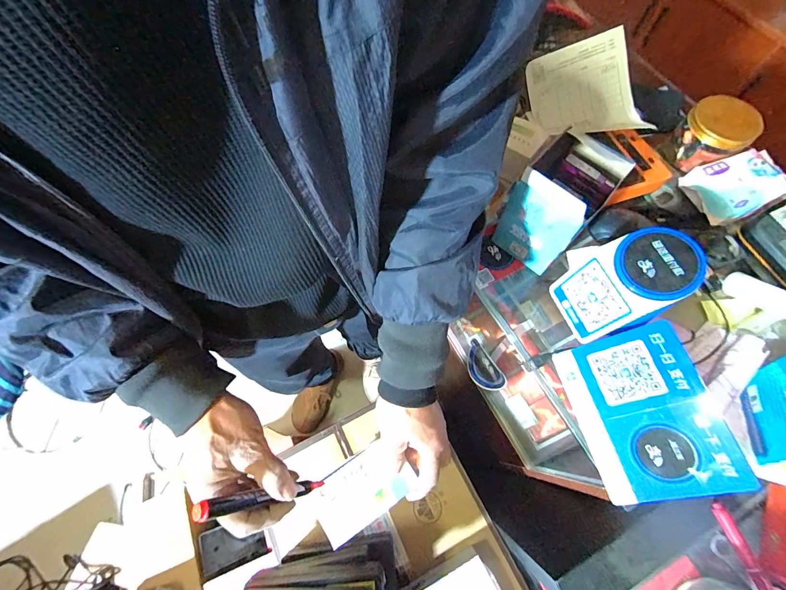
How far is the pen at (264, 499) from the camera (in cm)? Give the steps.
Opposite edges: (190, 517), (322, 481)
Actual size parallel to the image plane ≈ 12.7 cm
Size in the image = √((322 - 190)² + (517 - 481)²) = 137 px
Focal length ≈ 360 px
Depth = focal length × actual size / size in the image = 360 × 12.7 / 137 = 33.4 cm
